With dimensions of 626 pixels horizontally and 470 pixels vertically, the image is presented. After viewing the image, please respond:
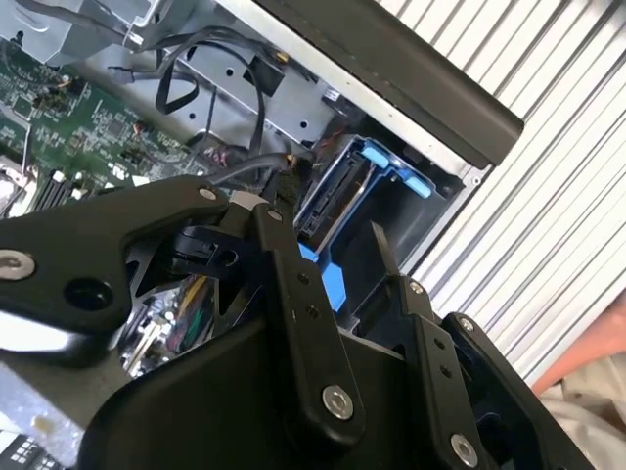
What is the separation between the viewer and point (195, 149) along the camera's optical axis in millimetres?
356

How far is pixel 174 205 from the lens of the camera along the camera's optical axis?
9.7 centimetres

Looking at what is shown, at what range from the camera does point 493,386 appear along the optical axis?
10.0 centimetres

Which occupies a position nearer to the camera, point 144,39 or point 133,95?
point 144,39

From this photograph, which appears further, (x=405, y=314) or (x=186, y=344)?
(x=186, y=344)

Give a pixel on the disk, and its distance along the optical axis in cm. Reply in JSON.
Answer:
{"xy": [327, 195], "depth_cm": 23.5}

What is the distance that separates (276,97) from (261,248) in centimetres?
19.2

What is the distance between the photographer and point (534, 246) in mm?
409

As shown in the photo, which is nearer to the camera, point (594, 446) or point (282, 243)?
point (282, 243)

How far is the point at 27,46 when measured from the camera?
0.252 metres

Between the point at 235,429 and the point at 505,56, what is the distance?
0.405 m

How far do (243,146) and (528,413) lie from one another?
1.013ft

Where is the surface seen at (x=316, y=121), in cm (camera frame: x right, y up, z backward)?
(0.3, 7.9, -27.3)

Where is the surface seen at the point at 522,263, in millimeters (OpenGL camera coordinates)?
(227, -32, -414)

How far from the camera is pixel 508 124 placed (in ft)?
0.689

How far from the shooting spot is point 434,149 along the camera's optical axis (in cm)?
21.1

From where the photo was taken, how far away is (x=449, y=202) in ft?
0.752
